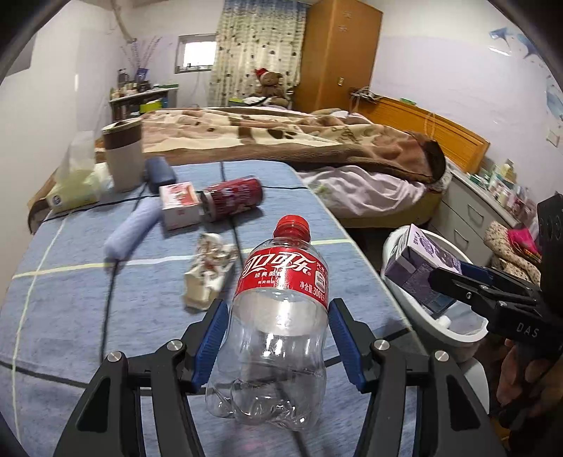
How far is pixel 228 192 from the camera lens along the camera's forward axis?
0.921 feet

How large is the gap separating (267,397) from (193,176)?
410mm

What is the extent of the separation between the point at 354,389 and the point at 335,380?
2.0cm

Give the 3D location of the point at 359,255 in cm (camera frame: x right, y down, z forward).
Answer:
(11.0, 1.2, 28.5)

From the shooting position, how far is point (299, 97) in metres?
2.064

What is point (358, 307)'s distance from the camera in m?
0.223

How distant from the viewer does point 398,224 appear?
2.778 ft

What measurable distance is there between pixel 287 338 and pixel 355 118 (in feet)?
4.676

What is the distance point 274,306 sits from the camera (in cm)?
10.6

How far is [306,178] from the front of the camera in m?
0.615

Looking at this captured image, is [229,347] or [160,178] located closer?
[229,347]

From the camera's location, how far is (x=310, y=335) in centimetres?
10.1

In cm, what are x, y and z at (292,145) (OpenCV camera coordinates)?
(5.3, -39.6, 78.0)

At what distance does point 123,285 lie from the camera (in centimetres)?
19.6

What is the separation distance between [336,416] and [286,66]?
287.4cm

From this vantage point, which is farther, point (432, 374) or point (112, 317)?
point (112, 317)

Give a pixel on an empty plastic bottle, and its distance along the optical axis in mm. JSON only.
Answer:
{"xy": [278, 316], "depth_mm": 103}

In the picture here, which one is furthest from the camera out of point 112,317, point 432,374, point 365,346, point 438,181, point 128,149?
point 438,181

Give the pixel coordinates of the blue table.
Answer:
(70, 316)
